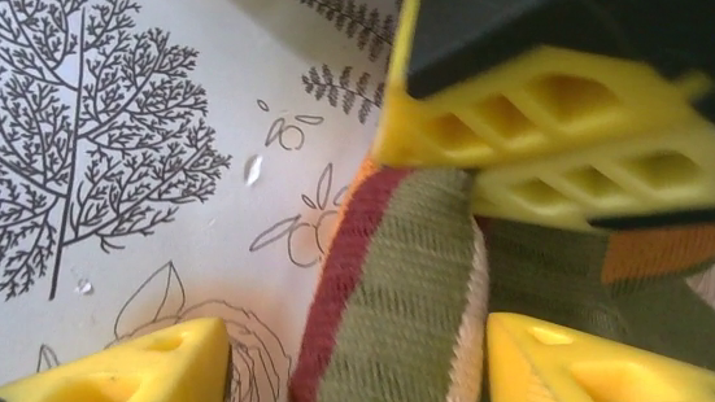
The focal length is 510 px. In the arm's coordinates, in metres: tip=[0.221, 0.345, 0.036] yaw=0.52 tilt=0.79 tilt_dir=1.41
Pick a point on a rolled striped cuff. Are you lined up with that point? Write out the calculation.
Rolled striped cuff: at (387, 310)
Spot straight below the gripper: (358, 340)
Error right in the image ≈ 0.001 m
Error up in the image ≈ 0.006 m
Image right, in the arm's axes = (cos(yaw), sin(yaw)) = (cos(0.52), sin(0.52)) = (0.868, 0.497)
Image up, in the arm's axes = (-sin(yaw), cos(yaw)) = (-0.497, 0.868)
Move = error right * image right + error up * image up = 0.001 * (0.868, 0.497) + 0.006 * (-0.497, 0.868) = (-0.002, 0.006) m
New position = tip + move = (0.221, 0.345) + (-0.002, 0.006) = (0.219, 0.351) m
Distance to move = sqrt((-0.002)^2 + 0.006^2) = 0.006 m
Lined up (within 0.02 m)? 0.006 < 0.02, so yes
